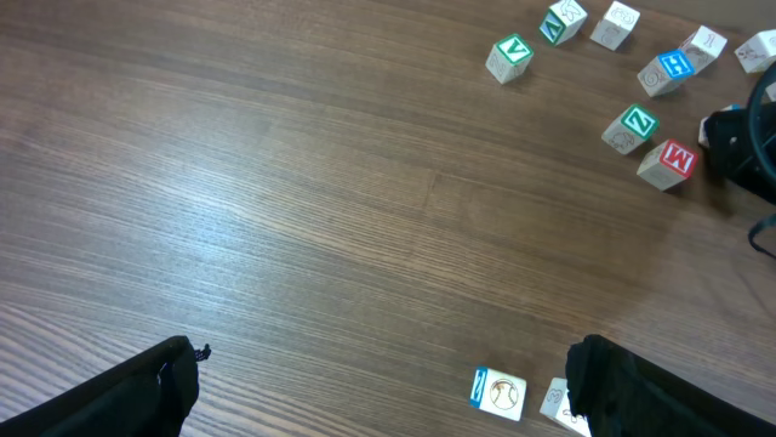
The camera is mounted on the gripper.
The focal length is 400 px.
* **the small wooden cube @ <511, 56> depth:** 38 cm
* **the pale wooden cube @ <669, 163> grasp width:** 4 cm
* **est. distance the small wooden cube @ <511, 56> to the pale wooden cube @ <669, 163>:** 18 cm
